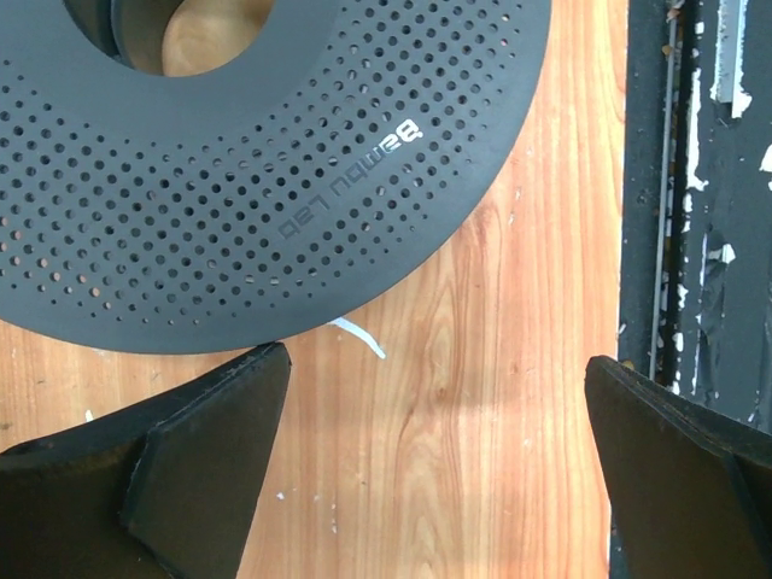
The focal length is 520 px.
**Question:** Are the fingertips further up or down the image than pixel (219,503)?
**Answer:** Up.

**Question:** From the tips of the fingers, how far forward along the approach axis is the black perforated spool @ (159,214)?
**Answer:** About 18 mm.

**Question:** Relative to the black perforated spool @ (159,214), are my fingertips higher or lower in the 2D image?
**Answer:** Lower.

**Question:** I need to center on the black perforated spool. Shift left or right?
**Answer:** Left.

